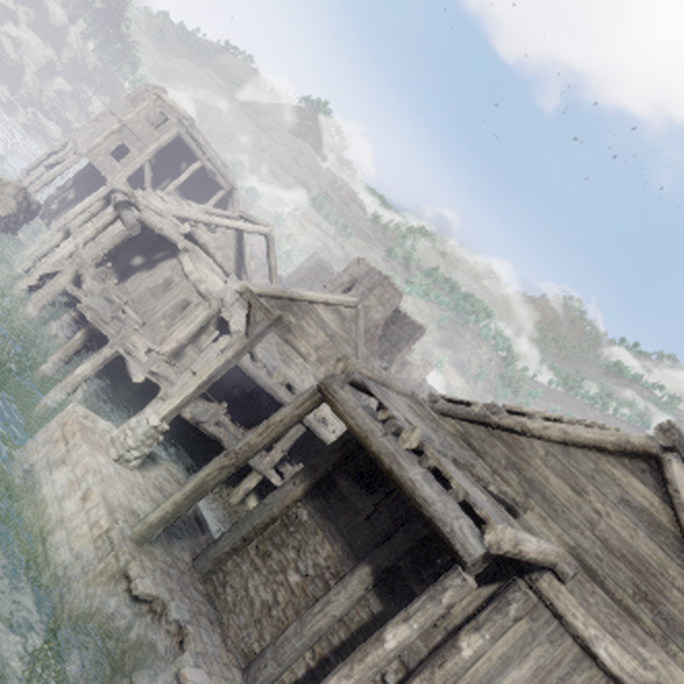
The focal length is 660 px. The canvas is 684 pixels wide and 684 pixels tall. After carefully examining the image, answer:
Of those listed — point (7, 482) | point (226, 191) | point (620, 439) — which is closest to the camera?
point (620, 439)

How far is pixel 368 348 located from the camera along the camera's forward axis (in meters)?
42.6

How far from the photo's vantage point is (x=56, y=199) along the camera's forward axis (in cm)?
4196

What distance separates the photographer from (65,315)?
24.6m

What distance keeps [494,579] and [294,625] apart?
12.4ft

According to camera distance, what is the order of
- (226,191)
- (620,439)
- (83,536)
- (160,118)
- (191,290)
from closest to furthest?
(620,439) → (83,536) → (191,290) → (226,191) → (160,118)

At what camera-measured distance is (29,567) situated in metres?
12.2

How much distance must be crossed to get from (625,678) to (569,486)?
3017 mm

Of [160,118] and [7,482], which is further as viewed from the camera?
[160,118]

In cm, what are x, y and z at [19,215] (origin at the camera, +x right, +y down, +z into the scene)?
(-1514, -602, 3055)

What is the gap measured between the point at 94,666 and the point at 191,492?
10.3 ft

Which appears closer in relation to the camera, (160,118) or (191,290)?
(191,290)

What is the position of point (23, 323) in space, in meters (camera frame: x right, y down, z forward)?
(-10.45, -0.70, 21.68)

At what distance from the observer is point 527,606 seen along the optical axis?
11.3m

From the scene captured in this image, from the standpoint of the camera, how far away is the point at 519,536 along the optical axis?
1017 centimetres

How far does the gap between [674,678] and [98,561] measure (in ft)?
31.1

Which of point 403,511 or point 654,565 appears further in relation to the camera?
point 403,511

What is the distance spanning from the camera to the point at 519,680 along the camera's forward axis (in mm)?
10991

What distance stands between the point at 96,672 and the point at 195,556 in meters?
3.73

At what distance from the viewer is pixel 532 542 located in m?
10.5

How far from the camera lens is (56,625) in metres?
11.6

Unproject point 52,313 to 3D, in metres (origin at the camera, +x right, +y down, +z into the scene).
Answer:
(-10.72, -1.17, 24.43)

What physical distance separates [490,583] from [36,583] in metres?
7.94
